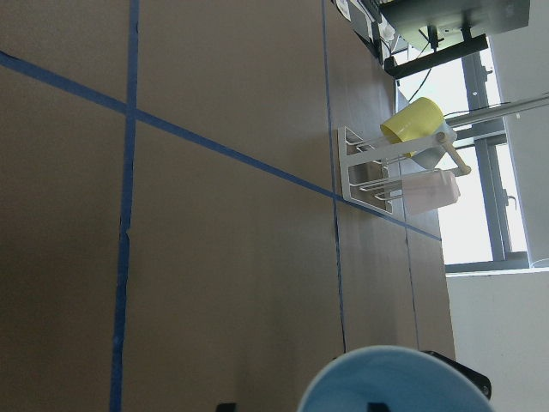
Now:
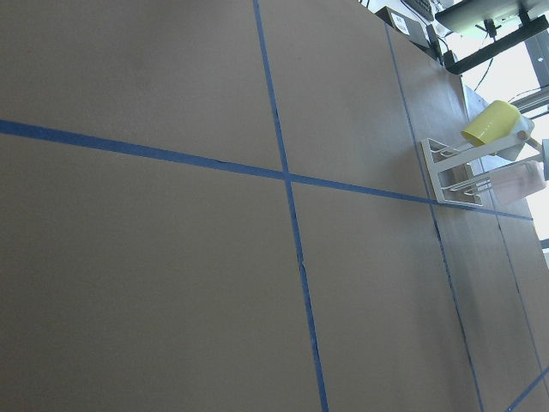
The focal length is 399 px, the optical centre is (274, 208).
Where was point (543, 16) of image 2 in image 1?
[483, 35]
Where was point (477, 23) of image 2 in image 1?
[420, 28]
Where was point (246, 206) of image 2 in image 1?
[40, 131]
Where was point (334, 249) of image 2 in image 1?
[186, 223]
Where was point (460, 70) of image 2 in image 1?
[397, 74]
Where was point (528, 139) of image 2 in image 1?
[448, 147]
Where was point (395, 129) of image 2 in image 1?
[309, 106]
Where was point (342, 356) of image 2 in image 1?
[163, 365]
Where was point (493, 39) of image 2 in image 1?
[434, 50]
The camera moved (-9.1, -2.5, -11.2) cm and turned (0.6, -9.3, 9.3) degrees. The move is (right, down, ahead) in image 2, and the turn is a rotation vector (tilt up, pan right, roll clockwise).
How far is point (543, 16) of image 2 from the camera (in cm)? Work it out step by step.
Match in image 1: (483, 35)
Lens distortion: small
Corrected for the turn = (483, 35) rotated by (-0.6, 9.3, -9.3) degrees = (537, -17)
Disparity in y = -17 - 16 = -33 px
Pixels from centre = -17 - 208 = -225 px
Depth = (focal length · move down - pixels from centre · move ahead) / disparity = (399 · (-2.5) - (-225) · (-11.2)) / (-33) = (-997.5 - 2520) / (-33) = -3517.5 / (-33) = 106.6 cm
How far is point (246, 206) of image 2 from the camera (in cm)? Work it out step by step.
Match in image 1: (40, 131)
Lens distortion: small
Corrected for the turn = (40, 131) rotated by (-0.6, 9.3, -9.3) degrees = (112, 172)
Disparity in x = 112 - 246 = -134 px
Pixels from centre = 112 - 274 = -162 px
Depth = (focal length · move right - pixels from centre · move ahead) / disparity = (399 · (-9.1) - (-162) · (-11.2)) / (-134) = (-3630.9 - 1814.4) / (-134) = -5445.3 / (-134) = 40.6 cm
